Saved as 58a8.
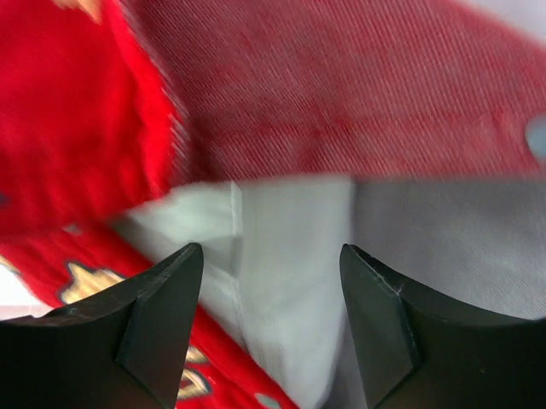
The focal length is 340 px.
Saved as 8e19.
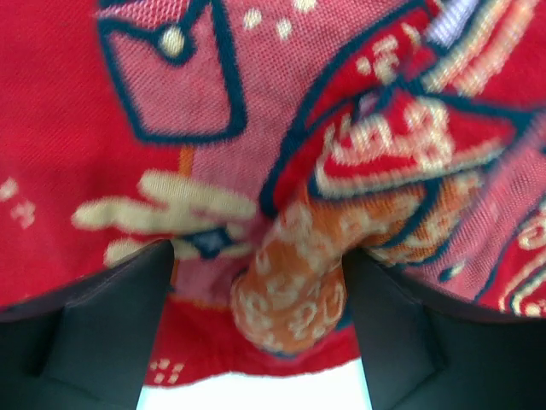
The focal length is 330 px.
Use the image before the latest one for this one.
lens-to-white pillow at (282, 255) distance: 15 cm
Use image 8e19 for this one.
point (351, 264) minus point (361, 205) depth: 3 cm
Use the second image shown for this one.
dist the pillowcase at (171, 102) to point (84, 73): 3 cm
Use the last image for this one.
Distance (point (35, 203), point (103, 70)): 6 cm
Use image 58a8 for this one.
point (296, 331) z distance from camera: 17 cm
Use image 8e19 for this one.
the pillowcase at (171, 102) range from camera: 12 cm
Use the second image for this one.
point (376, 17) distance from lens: 10 cm
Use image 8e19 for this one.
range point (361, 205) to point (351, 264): 4 cm
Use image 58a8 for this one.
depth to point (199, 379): 17 cm
